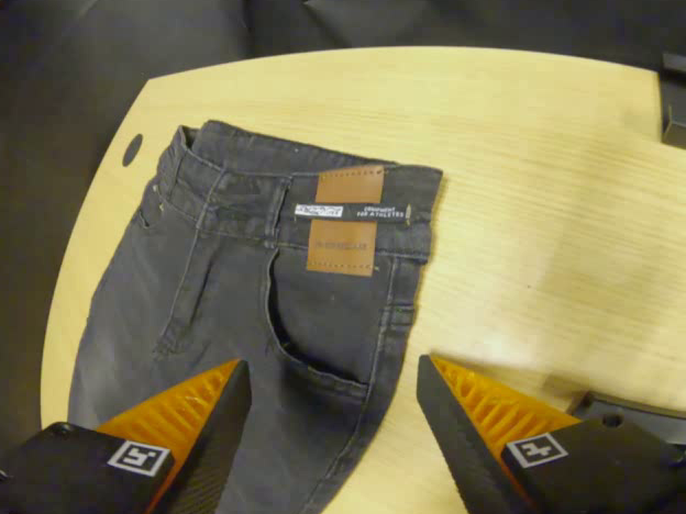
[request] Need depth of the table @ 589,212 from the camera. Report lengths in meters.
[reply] 0.132 meters
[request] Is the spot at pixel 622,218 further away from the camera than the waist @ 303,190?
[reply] no
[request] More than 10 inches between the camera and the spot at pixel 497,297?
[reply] no
